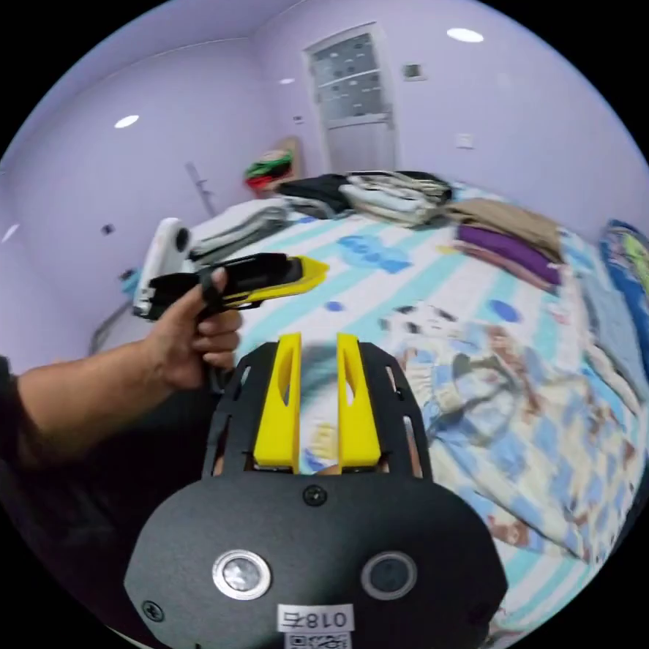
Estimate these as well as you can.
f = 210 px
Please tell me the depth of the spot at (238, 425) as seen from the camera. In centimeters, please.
6.5 centimeters, roughly.
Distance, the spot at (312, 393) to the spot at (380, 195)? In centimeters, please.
Close to 67.3 centimeters.
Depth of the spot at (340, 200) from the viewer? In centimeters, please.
I'd estimate 71.5 centimeters.
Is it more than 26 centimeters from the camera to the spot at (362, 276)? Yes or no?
Yes
